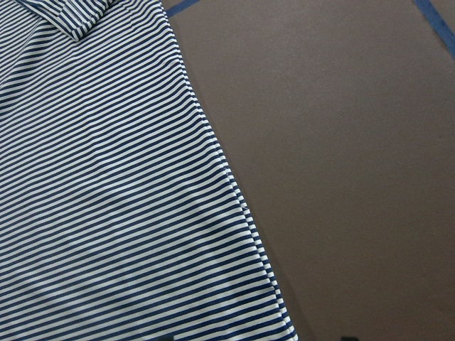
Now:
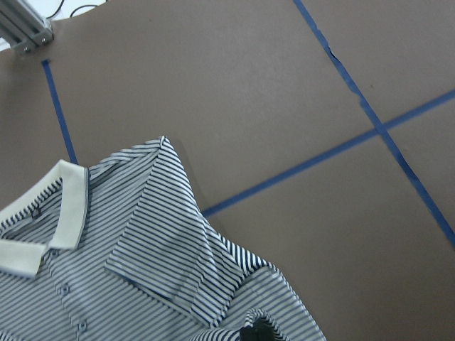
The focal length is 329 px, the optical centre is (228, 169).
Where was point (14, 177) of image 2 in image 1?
out of view
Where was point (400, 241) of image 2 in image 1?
[367, 44]
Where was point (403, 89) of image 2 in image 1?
out of view
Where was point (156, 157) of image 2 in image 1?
out of view
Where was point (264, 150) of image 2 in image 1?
out of view
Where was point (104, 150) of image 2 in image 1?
out of view
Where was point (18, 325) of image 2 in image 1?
out of view
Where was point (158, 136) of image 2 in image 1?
out of view
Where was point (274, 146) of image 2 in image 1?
out of view
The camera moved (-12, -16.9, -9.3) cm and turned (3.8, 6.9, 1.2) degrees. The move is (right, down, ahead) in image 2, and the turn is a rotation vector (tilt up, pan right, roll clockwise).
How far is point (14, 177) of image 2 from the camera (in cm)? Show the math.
Match in image 1: out of view, so can't triangulate
Estimated depth: about 48.4 cm
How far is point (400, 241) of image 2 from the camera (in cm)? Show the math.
Match in image 1: (367, 44)
Lens distortion: small
With the camera's turn undone = (367, 44) rotated by (-3.8, -6.9, -1.2) degrees = (318, 71)
Parallax in y = 71 - 241 = -170 px
Pixels from centre = 71 - 169 = -98 px
Depth = (focal length * move down - pixels from centre * move ahead) / parallax = (329 * (-16.9) - (-98) * (-9.3)) / (-170) = (-5560.1 - 911.4) / (-170) = -6471.5 / (-170) = 38.1 cm
